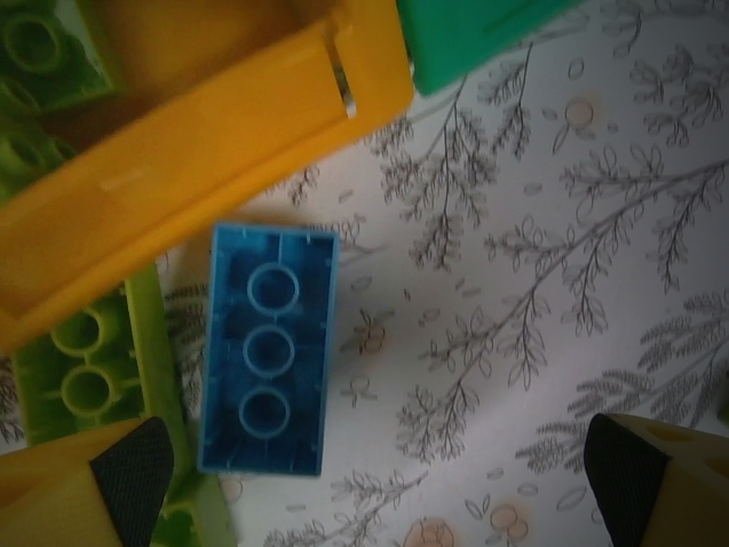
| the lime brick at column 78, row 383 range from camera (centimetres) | 11.6 |
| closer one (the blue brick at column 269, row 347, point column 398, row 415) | blue brick at column 269, row 347 |
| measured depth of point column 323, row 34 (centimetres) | 9.2 |
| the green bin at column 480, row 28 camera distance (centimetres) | 10.2 |
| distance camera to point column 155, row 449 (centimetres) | 8.9 |
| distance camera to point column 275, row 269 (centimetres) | 11.5 |
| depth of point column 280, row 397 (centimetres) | 11.5 |
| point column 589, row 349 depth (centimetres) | 14.1 |
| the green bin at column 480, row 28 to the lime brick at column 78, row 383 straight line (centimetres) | 13.3 |
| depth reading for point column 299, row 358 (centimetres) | 11.8 |
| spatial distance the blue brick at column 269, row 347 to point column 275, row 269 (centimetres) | 2.1 |
